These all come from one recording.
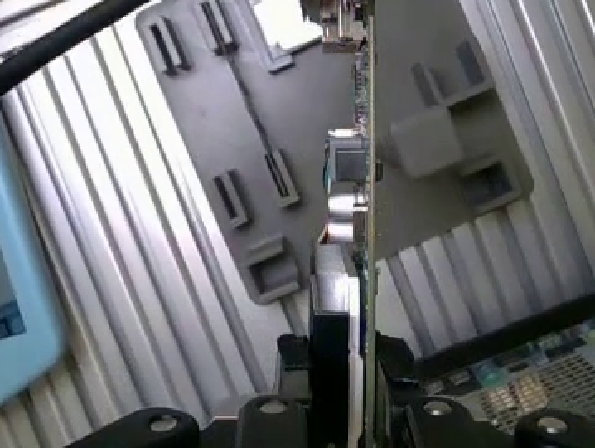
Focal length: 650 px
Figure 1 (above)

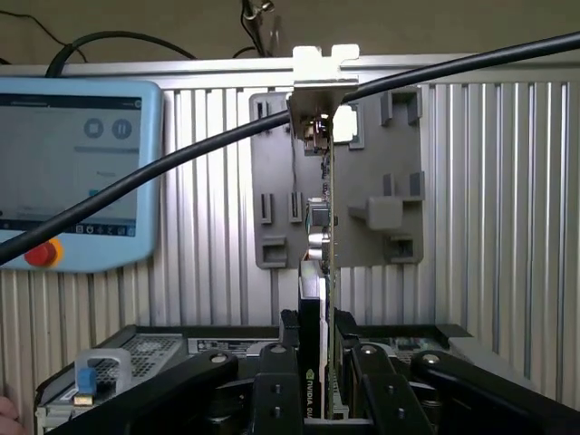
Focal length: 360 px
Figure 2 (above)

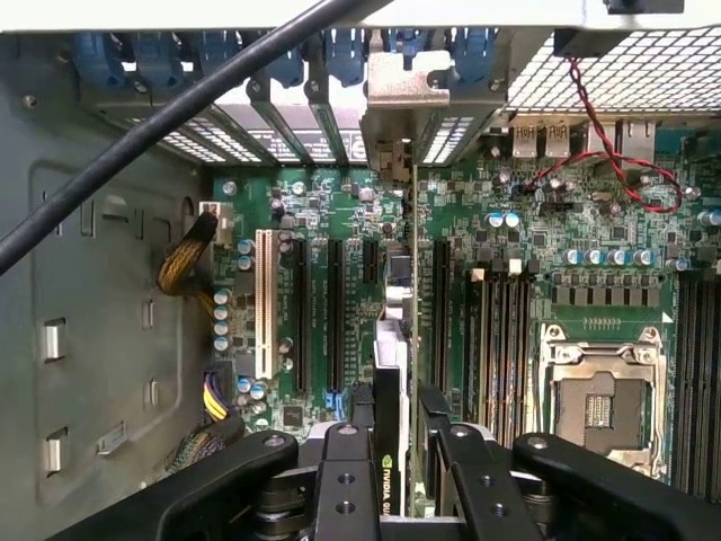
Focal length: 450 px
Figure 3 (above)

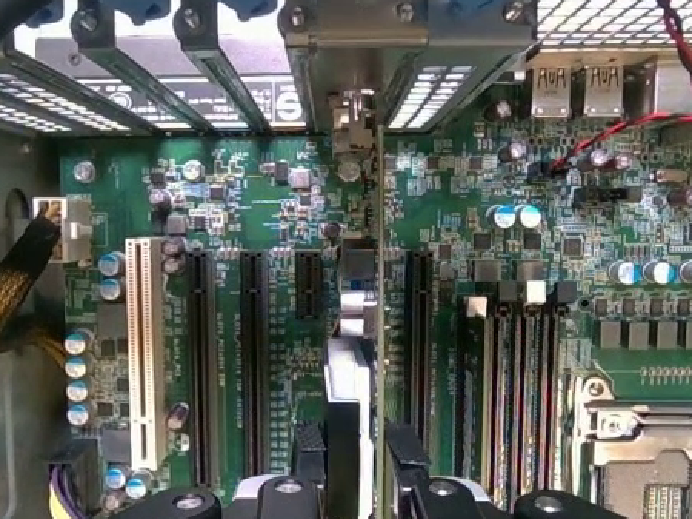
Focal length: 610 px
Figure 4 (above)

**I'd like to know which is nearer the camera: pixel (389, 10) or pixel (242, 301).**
pixel (389, 10)

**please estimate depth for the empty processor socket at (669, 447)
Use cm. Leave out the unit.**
23

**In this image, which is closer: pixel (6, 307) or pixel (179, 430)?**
pixel (6, 307)

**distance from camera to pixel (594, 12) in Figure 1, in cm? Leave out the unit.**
43

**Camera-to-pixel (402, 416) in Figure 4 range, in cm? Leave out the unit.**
23

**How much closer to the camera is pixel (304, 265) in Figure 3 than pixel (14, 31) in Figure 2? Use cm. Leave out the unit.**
102

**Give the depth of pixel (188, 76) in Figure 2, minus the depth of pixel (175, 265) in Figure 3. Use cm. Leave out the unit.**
25

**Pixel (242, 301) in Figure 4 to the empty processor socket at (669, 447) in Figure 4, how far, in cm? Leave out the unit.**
17

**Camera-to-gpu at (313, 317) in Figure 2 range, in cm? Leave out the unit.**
13

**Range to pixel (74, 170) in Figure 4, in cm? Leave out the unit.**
22

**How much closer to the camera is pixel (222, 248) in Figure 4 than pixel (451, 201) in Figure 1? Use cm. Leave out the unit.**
22

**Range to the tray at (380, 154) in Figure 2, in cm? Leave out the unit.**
44

